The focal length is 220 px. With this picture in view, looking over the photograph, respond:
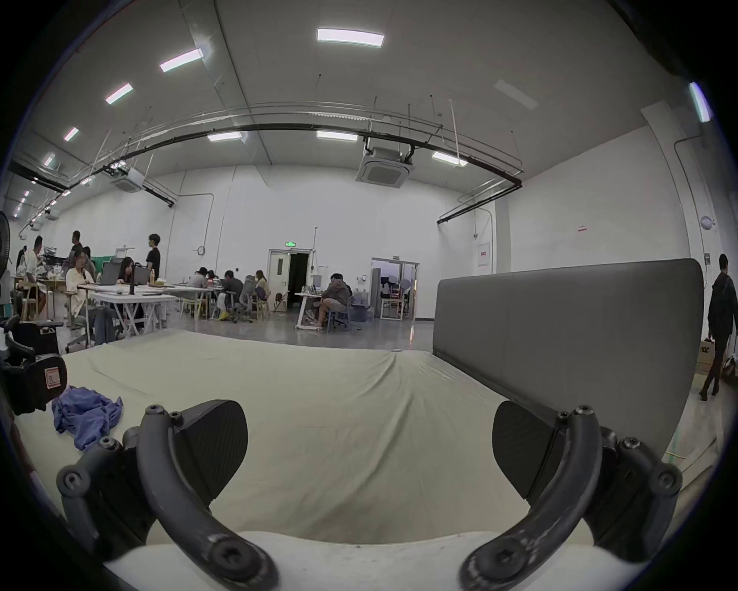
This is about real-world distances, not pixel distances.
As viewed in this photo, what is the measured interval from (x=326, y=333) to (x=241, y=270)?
14.243 feet

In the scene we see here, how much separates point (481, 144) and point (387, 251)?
462.4 cm

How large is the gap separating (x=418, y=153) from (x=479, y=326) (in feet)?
22.39

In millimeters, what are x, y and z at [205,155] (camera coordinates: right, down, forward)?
(-5810, -4972, 5253)

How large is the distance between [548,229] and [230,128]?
8730mm

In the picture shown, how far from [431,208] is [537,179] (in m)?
4.20

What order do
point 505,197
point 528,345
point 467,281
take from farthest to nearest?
point 505,197 > point 467,281 > point 528,345

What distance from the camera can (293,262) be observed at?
709.3 centimetres

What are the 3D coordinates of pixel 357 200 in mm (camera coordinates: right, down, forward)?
(-408, -3355, 7233)

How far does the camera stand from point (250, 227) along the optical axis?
6563 mm

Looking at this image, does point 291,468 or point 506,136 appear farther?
point 506,136

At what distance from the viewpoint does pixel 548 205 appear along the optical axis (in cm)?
505.1

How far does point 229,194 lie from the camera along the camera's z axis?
6339 millimetres

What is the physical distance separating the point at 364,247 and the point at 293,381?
6.83m

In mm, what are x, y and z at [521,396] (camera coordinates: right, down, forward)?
(572, 378, 633)

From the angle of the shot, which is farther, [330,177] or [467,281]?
[330,177]

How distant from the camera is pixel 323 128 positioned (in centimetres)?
309.5

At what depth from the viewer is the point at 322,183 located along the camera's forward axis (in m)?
6.99

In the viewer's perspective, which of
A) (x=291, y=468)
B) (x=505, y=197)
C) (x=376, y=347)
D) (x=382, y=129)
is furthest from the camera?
(x=505, y=197)

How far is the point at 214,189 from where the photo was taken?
619.5cm

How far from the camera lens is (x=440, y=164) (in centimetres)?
628.5

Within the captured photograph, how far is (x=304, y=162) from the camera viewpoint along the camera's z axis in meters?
6.66

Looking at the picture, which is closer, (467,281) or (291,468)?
(291,468)
